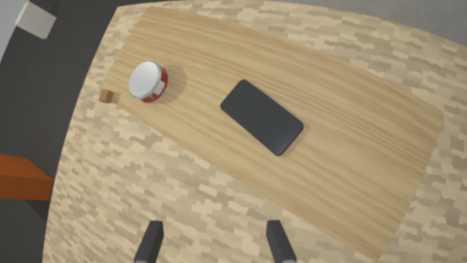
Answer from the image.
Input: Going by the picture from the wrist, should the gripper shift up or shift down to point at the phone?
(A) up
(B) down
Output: (A) up
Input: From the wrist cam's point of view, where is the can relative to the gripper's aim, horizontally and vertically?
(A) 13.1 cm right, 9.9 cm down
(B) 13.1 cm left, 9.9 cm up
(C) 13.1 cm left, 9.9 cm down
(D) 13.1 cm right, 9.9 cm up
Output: (B) 13.1 cm left, 9.9 cm up
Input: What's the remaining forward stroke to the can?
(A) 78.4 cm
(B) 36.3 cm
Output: (B) 36.3 cm
